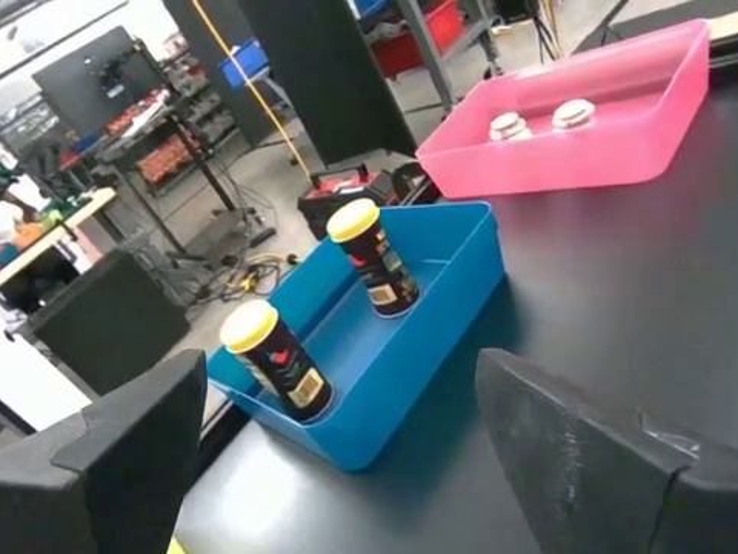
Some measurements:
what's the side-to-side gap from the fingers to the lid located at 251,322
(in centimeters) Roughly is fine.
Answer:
Approximately 5 centimeters to the left.
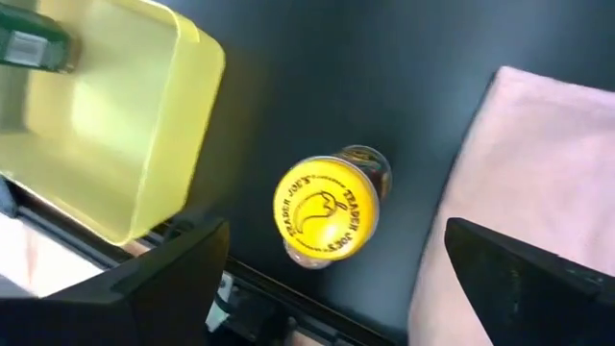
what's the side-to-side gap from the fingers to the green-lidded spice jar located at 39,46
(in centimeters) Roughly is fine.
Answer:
Approximately 26 centimeters to the left.
